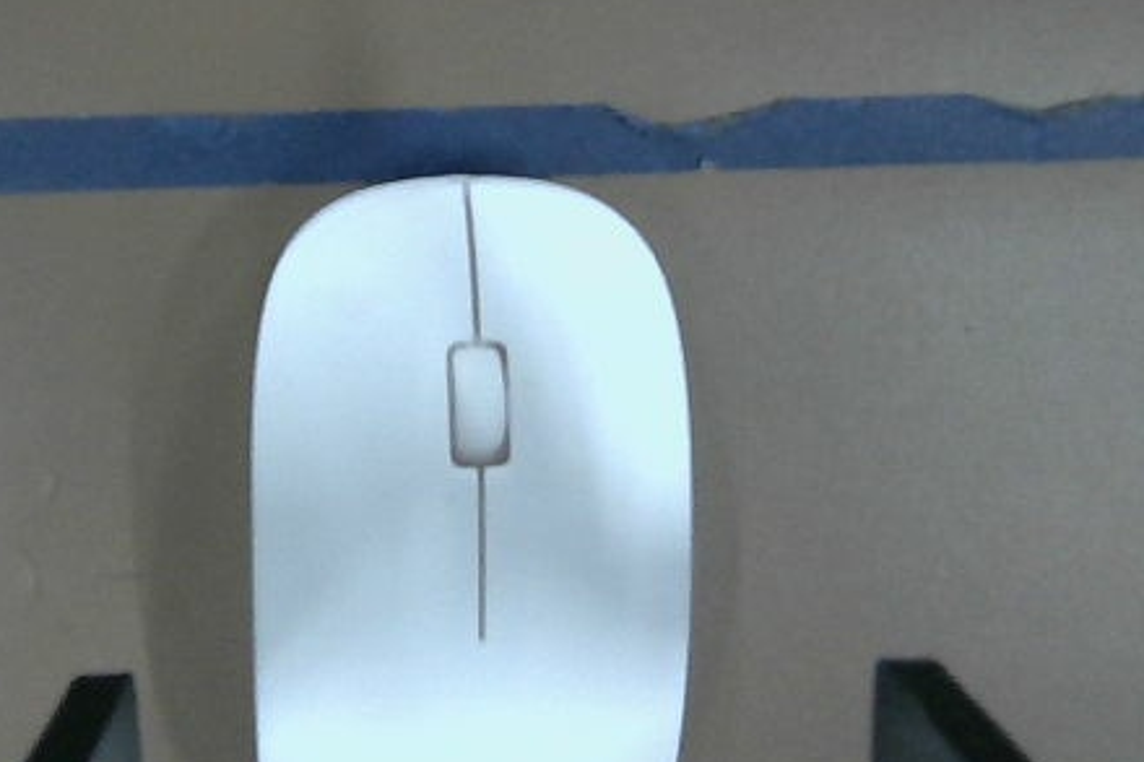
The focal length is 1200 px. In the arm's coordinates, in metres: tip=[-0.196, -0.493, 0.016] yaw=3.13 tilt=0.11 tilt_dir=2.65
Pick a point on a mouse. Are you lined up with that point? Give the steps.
Mouse: at (474, 420)
Where the gripper would land: (500, 701)
Error right in the image ≈ -0.002 m
Error up in the image ≈ 0.039 m
Image right, in the arm's axes = (cos(yaw), sin(yaw)) = (cos(3.13), sin(3.13)) = (-1.000, 0.012)
Image up, in the arm's axes = (-sin(yaw), cos(yaw)) = (-0.012, -1.000)
Move = error right × image right + error up × image up = -0.002 × (-1.000, 0.012) + 0.039 × (-0.012, -1.000) = (0.002, -0.039) m
Target = tip + move = (-0.196, -0.493) + (0.002, -0.039) = (-0.194, -0.532) m
Length of the move = √(0.002² + (-0.039)²) = 0.039 m
Lined up (within 0.02 m)? 0.039 ≥ 0.02, so no
